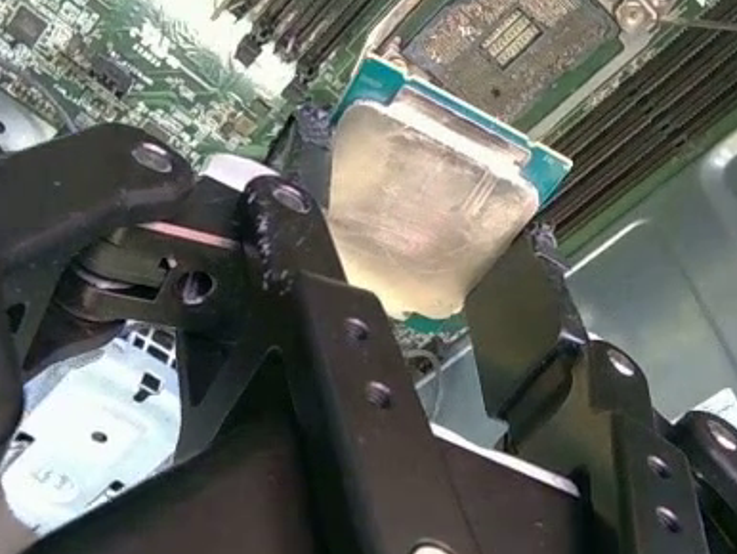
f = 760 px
The z-distance from the camera to the cpu at column 432, row 191 is 14 centimetres.
The distance between the camera and point column 159, row 104 comes out to 29 centimetres.
The depth at point column 634, row 81 is 27 centimetres.
